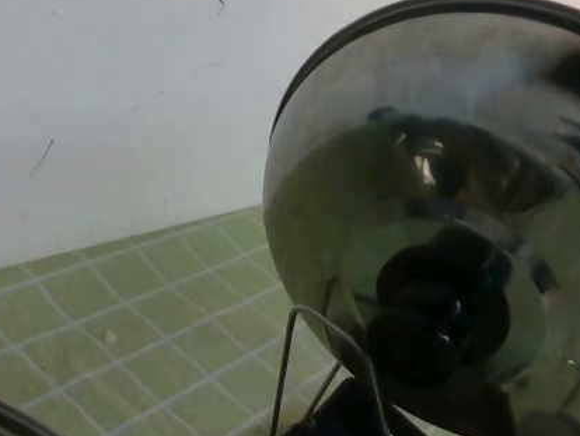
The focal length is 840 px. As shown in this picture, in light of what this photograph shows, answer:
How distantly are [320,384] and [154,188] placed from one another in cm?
19.7

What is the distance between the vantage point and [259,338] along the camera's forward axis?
65.3 centimetres

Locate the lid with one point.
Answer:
[478, 150]

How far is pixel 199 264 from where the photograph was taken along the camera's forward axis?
716 millimetres

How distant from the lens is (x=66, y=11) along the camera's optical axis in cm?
48.1

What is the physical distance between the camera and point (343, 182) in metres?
0.342

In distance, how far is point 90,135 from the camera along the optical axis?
56.0 centimetres

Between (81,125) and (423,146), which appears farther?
(81,125)

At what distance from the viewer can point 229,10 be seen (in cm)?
58.4

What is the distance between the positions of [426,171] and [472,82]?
1.40 inches

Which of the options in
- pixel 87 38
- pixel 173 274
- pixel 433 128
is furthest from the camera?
pixel 173 274

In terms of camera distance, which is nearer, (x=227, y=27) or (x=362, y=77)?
(x=362, y=77)

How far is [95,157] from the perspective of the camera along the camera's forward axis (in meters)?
0.580

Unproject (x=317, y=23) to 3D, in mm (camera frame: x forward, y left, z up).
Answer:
(668, -21, 151)

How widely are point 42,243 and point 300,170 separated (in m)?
0.302

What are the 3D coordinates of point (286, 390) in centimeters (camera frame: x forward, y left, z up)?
(60.6, 0.2, -12.5)

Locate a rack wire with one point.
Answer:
(335, 369)

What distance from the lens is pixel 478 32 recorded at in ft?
1.009

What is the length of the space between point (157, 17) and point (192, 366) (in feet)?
0.780
